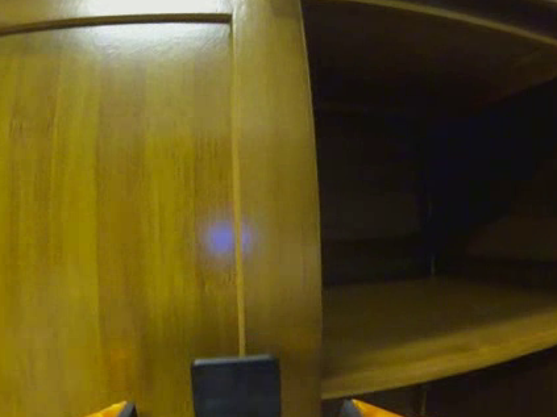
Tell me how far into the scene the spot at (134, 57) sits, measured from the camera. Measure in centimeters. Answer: about 15.4 centimeters
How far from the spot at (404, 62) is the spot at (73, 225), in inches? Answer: about 10.1 inches
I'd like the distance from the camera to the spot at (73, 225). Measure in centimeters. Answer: about 14.4 centimeters
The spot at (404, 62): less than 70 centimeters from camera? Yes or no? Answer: yes
